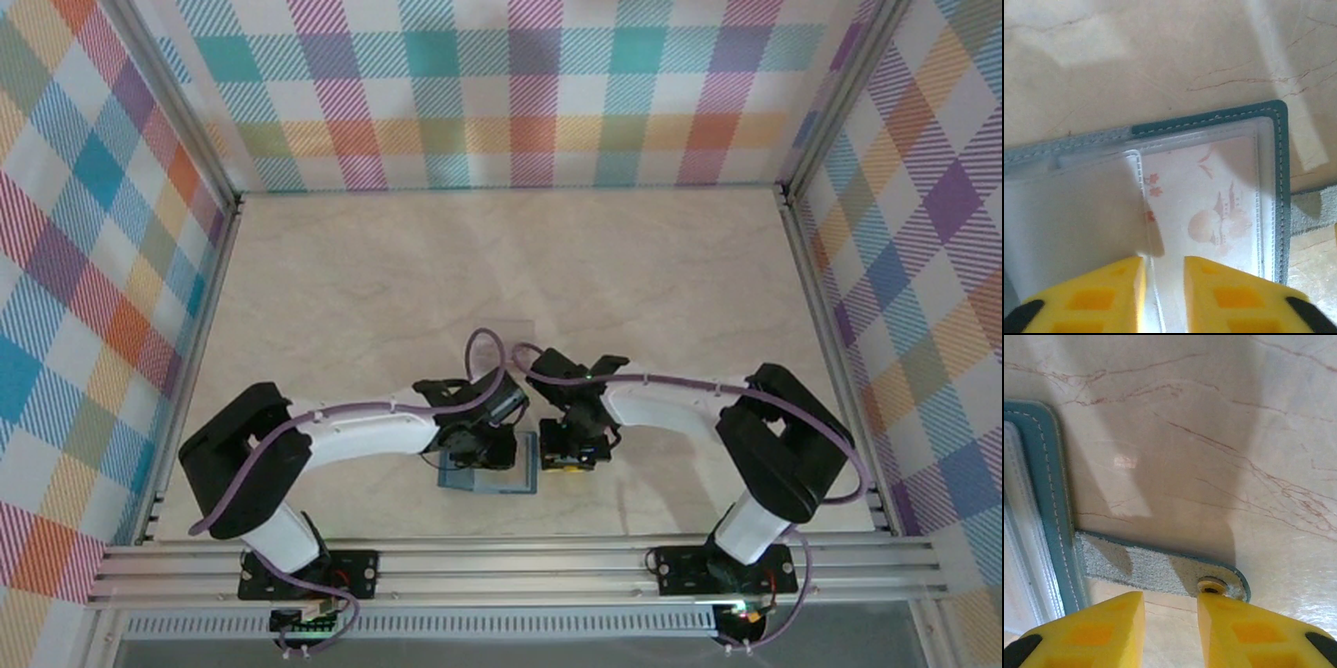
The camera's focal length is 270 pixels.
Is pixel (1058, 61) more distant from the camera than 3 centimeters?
Yes
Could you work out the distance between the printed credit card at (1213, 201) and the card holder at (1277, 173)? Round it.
3 centimeters
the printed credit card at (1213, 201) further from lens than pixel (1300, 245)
No
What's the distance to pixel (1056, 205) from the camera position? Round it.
8 centimeters
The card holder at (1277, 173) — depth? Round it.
11 centimeters
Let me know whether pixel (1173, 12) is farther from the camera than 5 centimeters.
Yes
